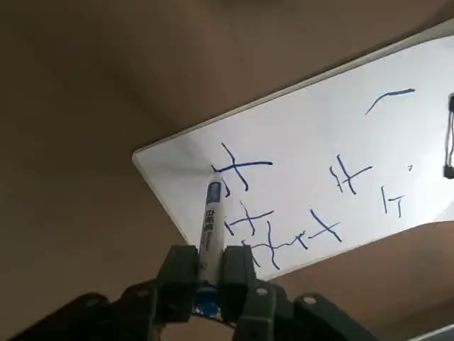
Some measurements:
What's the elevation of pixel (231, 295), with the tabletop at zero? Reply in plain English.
Its height is 5.9 inches.
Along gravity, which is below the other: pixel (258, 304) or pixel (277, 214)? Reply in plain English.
It's pixel (277, 214).
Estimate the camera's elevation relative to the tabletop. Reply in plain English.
The camera is at 8.6 inches.
